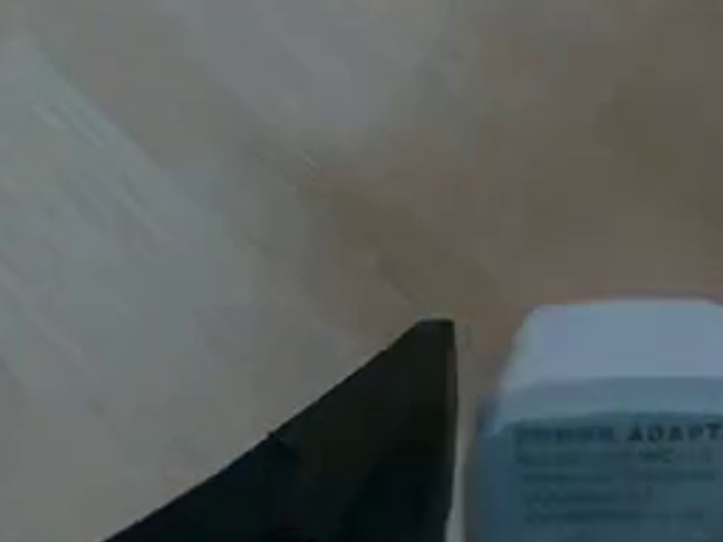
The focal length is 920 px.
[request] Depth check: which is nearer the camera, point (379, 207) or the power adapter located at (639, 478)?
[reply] power adapter located at (639, 478)
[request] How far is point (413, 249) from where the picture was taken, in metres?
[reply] 0.121
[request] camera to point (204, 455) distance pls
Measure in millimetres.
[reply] 138
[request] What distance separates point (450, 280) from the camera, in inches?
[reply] 4.8
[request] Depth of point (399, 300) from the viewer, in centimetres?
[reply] 12.4
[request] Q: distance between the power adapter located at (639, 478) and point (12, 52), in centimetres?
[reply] 10.0
